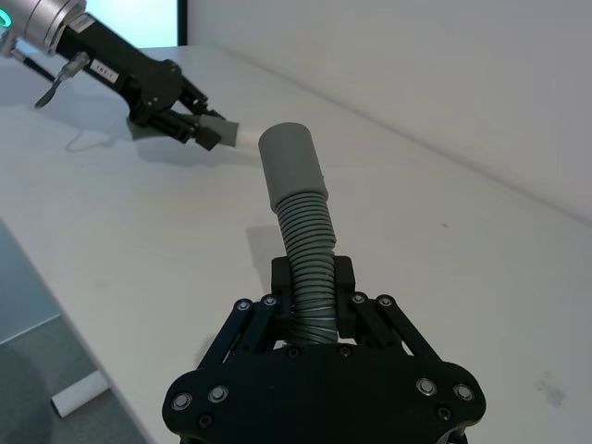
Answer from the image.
Given 20 cm, is the point at 100,127 nearer the camera than that?
=> nope
Given 5.3 cm, is the point at 251,402 nearer the camera than that?
=> nope
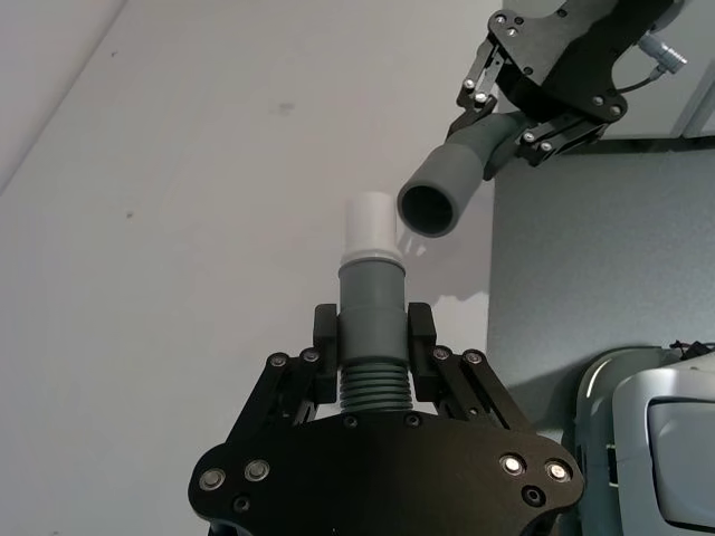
Given 5.4 cm, is the point at 485,437 nearer the camera than that?
=> nope
Given 15 cm, is the point at 114,431 nearer the camera than that?
=> nope
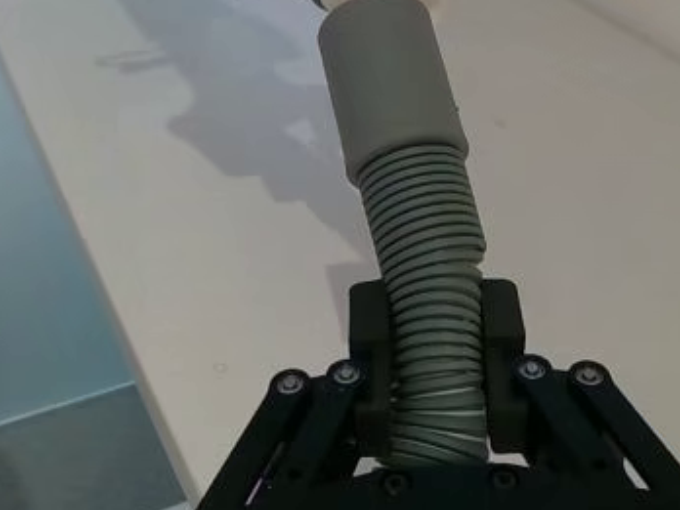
Given 8 cm, is the point at 456,440 nearer the camera than that?
=> nope
Given 63 cm, is the point at 36,276 nearer the camera than that?
=> nope
